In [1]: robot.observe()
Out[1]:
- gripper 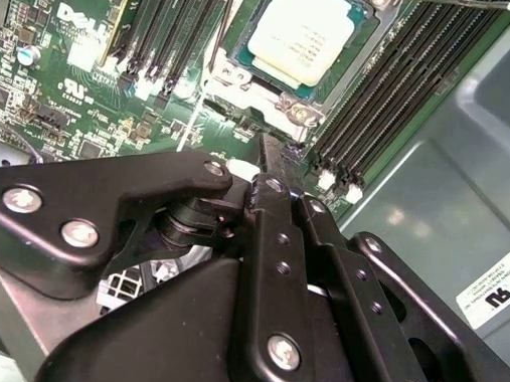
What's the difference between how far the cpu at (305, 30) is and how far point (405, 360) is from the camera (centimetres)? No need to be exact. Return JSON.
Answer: {"estimate_cm": 12}
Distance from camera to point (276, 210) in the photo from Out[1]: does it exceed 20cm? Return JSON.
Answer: {"estimate": false}
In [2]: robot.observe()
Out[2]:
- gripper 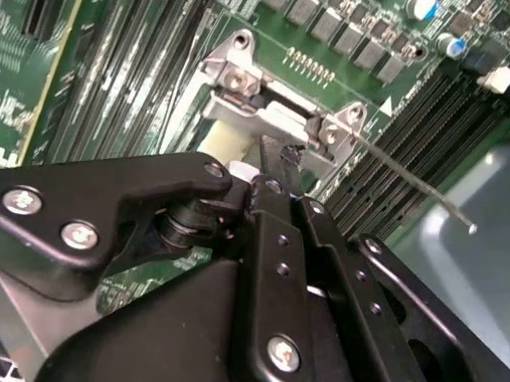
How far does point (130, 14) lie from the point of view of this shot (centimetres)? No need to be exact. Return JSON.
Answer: {"estimate_cm": 14}
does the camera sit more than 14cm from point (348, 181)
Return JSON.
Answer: {"estimate": true}
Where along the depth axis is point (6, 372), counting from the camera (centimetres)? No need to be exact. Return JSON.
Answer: {"estimate_cm": 25}
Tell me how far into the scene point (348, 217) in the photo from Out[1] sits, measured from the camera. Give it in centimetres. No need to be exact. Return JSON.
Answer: {"estimate_cm": 26}
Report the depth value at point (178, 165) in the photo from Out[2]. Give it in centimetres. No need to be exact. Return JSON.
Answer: {"estimate_cm": 11}
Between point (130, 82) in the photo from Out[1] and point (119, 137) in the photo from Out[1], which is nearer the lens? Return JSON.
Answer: {"estimate": "point (130, 82) in the photo from Out[1]"}
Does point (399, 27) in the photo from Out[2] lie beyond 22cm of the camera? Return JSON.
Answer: {"estimate": false}
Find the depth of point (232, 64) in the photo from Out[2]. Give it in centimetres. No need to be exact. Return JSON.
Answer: {"estimate_cm": 15}
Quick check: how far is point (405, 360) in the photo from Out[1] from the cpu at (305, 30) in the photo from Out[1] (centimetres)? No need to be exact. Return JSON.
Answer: {"estimate_cm": 17}
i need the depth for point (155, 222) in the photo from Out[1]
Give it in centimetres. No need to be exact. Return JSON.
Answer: {"estimate_cm": 11}
